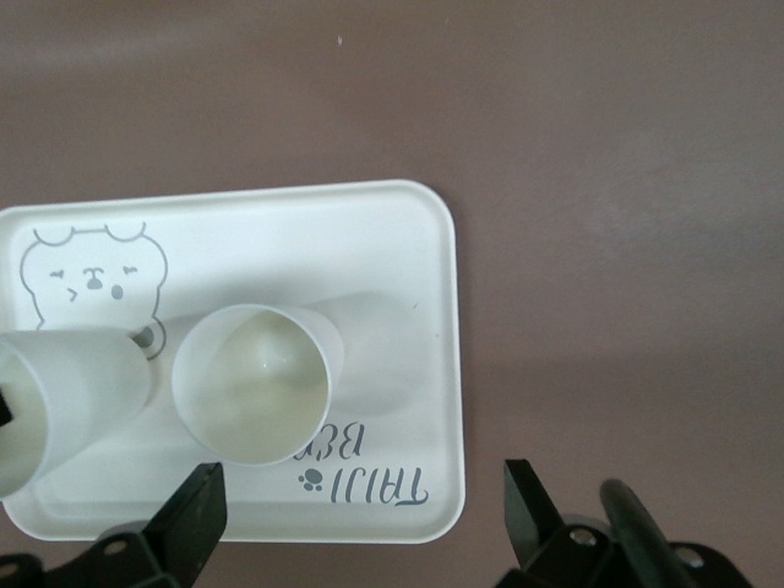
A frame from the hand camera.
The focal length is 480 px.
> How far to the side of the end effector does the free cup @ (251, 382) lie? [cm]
7.5 cm left
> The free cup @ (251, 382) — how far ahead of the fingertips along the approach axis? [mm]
About 123 mm
